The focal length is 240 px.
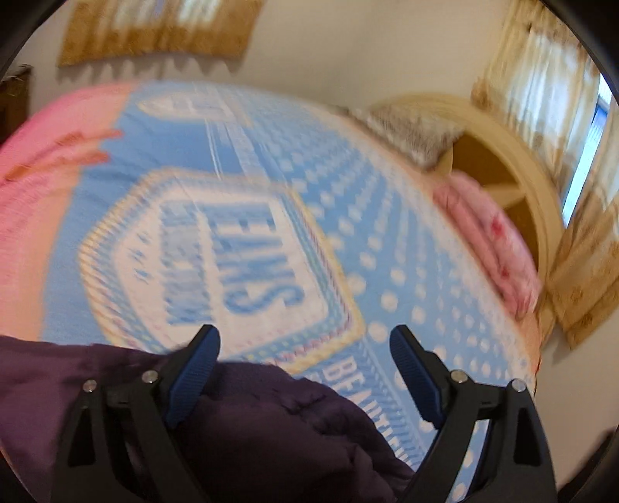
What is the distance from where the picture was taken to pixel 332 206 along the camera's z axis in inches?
15.05

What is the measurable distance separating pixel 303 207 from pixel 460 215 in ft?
1.95

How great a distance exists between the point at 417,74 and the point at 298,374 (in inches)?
67.53

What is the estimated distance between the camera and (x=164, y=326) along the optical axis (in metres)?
0.17

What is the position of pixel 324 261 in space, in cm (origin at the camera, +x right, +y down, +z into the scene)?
(2.9, -0.2, 30.8)

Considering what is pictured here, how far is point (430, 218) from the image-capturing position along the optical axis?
55.7cm

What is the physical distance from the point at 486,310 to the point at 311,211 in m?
0.45

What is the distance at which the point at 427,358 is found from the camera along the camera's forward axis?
0.247ft

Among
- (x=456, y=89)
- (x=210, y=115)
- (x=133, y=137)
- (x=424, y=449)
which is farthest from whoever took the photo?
(x=456, y=89)

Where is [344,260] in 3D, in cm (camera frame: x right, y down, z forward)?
(5.7, -0.4, 31.9)

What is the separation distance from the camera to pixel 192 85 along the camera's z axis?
622mm

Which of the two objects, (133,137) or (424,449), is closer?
(424,449)

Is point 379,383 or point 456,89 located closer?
point 379,383

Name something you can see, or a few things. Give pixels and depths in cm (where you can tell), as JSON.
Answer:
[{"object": "folded pink quilt", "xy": [491, 240], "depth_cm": 55.7}, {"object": "blue dotted blanket", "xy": [387, 240], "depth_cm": 38.6}, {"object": "patterned pillow", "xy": [409, 130], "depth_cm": 102.8}, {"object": "dark purple padded garment", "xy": [271, 423]}, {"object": "pink blanket", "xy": [30, 173]}, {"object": "rounded wooden headboard", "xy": [503, 155]}]

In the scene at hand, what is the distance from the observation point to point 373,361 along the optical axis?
0.770 ft

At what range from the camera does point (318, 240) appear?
32.5 cm

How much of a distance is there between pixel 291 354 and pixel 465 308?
36.2 cm

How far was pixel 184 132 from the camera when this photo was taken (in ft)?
1.27
